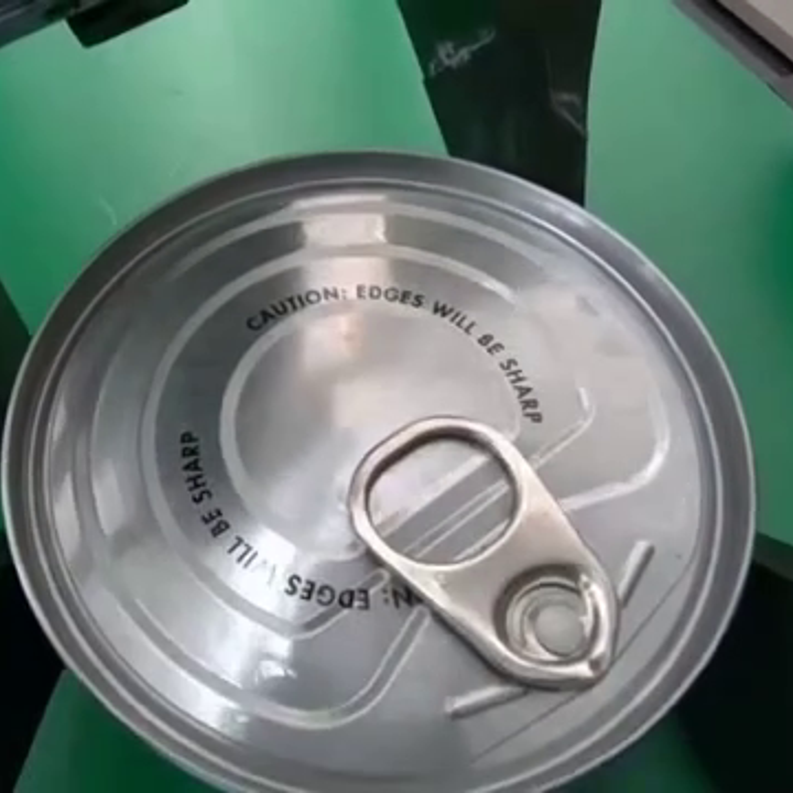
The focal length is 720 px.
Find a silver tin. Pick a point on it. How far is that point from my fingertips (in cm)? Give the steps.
Where the fingertips would meet: at (365, 528), depth ≈ 11.0 cm
Silver tin: at (353, 294), depth ≈ 9.6 cm
Forward = object depth - fingertip depth = 9.6 - 11.0 = -1.4 cm
Right of the fingertips ≈ -0.3 cm
Down from the fingertips ≈ -3.4 cm
Distance = sqrt(forward^2 + right^2 + down^2) = sqrt((-1.4)^2 + (-0.3)^2 + (-3.4)^2) = 3.7 cm
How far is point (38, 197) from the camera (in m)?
0.181
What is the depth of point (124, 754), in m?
0.102
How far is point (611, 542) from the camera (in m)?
0.081
